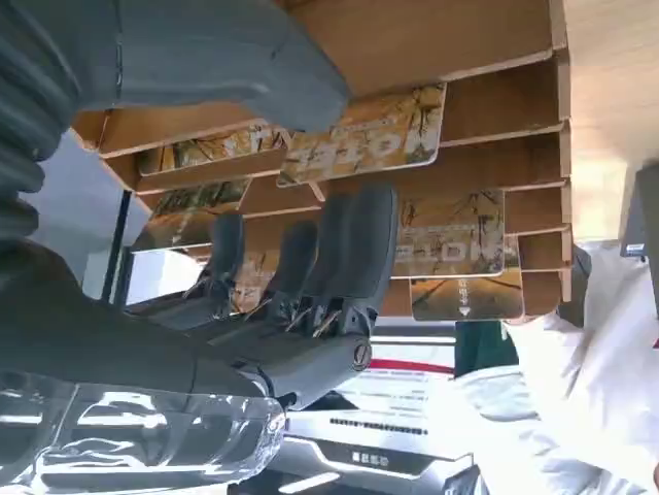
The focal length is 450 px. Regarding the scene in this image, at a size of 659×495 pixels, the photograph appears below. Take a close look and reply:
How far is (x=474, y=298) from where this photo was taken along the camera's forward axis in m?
0.21

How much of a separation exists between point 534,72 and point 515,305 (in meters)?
0.10

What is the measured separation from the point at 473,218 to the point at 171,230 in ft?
0.43

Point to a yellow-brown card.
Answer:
(370, 133)

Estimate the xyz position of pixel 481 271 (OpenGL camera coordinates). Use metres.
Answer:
(0.055, -0.009, -0.159)

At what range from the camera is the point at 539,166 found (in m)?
0.17

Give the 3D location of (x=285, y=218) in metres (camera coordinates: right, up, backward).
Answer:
(-0.023, 0.016, -0.239)

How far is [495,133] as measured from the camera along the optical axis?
0.498ft

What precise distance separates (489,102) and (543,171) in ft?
0.11

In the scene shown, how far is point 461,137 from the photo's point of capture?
0.515 feet

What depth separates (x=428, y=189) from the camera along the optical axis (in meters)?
0.18

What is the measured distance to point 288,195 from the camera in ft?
0.70

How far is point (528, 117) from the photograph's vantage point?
149 millimetres

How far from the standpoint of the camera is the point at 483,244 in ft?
0.54
